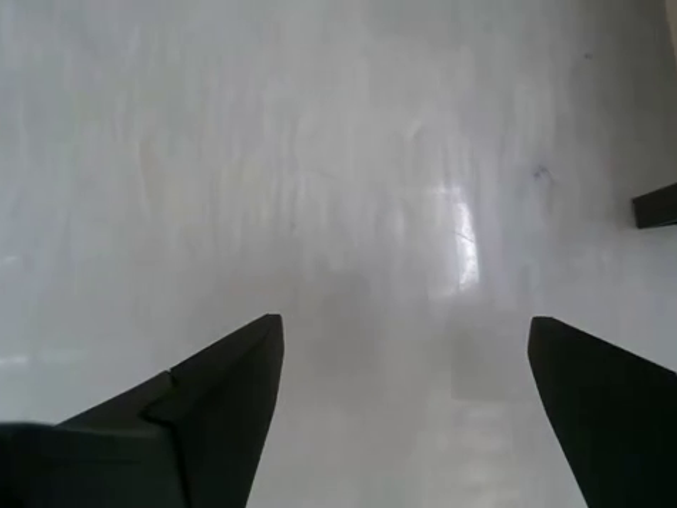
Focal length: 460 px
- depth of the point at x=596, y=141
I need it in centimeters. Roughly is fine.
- 16cm.
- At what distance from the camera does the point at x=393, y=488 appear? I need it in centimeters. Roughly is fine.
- 16cm.
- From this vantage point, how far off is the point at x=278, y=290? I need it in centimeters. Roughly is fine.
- 17cm.
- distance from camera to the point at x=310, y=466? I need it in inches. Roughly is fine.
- 6in.
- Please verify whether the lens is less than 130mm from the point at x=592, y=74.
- No.
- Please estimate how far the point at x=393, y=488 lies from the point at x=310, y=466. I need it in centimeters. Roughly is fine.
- 3cm.
